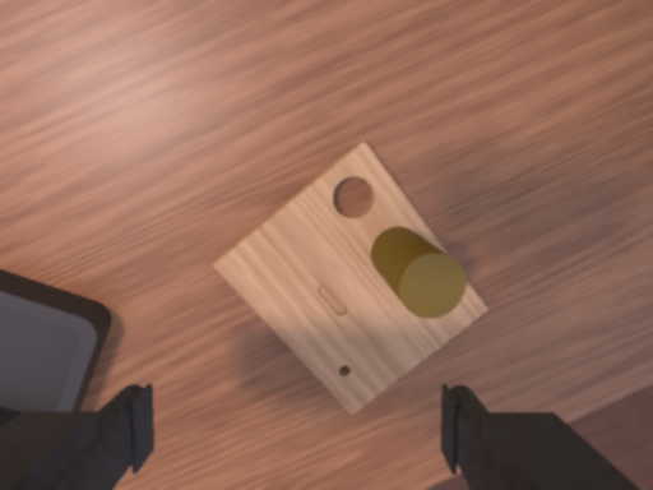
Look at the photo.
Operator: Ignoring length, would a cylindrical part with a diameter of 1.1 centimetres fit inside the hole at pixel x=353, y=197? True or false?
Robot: true
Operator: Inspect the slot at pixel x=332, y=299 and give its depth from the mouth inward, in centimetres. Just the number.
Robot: 0.3
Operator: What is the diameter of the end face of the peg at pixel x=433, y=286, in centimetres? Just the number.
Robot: 2.9
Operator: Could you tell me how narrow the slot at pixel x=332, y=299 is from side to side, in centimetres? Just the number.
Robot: 0.7
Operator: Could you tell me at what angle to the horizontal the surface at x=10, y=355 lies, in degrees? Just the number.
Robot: 0
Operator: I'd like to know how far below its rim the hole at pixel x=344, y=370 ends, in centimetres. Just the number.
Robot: 0.7
